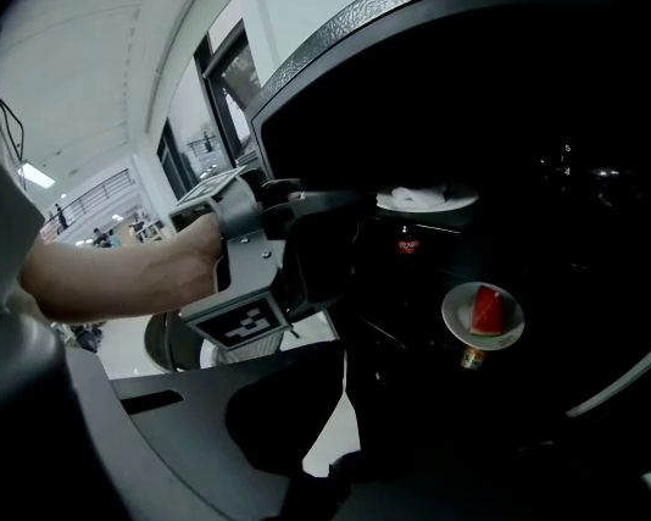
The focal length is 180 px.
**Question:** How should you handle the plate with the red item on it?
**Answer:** Grip it by the rim and keep it level so the red item doesn't slide off.

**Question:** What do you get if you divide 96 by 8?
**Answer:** Dividing 96 by 8 gives 12.

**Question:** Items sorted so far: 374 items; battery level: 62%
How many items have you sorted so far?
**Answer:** 374 items

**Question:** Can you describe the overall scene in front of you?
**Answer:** I see a bright indoor space with windows on one side, and a person's bare arm reaching toward a grey device with a black-and-white square marker on it. To the right is a very dark area holding a plate with a red item on it, another plate with something white on it, and a bottle with a red label.

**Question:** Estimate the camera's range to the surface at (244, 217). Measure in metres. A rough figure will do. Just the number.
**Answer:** 0.11

